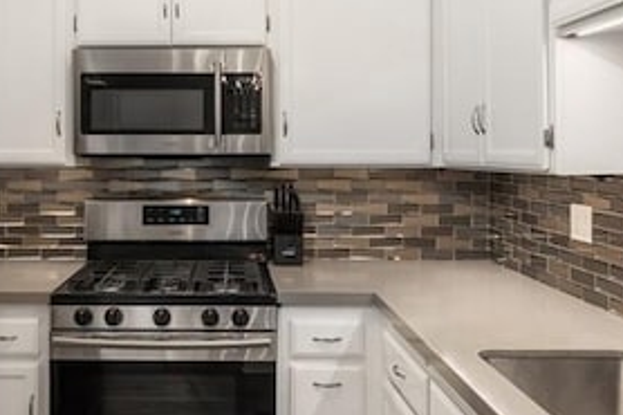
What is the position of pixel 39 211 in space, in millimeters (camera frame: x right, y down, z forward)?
(-1128, 20, 2825)

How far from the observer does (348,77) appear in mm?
2689

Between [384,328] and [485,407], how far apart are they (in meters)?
0.95

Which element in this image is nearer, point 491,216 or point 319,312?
point 319,312

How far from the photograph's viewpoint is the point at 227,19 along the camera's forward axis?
261 cm

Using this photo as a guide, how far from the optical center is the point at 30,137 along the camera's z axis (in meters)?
2.54

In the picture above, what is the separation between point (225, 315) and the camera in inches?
91.3

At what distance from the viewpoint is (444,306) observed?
84.8 inches

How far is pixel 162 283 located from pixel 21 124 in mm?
817

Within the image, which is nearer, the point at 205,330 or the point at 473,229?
the point at 205,330

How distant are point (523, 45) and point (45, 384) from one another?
1.80 meters

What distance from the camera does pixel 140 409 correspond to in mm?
2290

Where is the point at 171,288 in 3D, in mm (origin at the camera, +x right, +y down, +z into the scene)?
(-473, 266, 2351)

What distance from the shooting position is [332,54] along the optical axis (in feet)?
8.77

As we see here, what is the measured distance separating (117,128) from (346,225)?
102 centimetres

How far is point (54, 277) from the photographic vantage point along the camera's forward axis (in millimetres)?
2521

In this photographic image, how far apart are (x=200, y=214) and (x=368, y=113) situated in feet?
2.52

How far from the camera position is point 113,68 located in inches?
98.7

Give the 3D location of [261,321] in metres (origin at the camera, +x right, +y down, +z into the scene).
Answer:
(-0.17, 0.37, 2.35)

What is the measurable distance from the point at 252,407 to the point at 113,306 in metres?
0.56

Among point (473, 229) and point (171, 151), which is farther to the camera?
point (473, 229)
